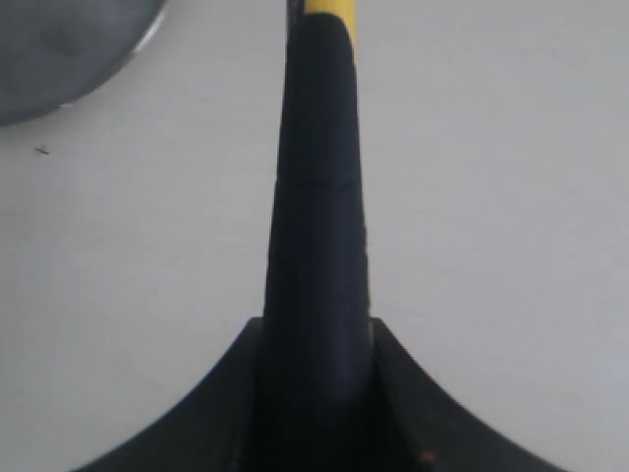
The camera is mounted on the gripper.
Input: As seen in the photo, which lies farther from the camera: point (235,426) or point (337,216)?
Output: point (337,216)
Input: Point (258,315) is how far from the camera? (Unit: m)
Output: 0.28 m
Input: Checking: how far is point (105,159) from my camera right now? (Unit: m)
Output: 0.30 m
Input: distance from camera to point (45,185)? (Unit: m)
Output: 0.30 m
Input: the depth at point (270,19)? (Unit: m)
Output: 0.31 m
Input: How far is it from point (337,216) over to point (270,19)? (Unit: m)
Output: 0.26 m
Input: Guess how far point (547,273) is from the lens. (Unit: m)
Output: 0.27 m
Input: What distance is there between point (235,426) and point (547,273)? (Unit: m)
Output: 0.25 m
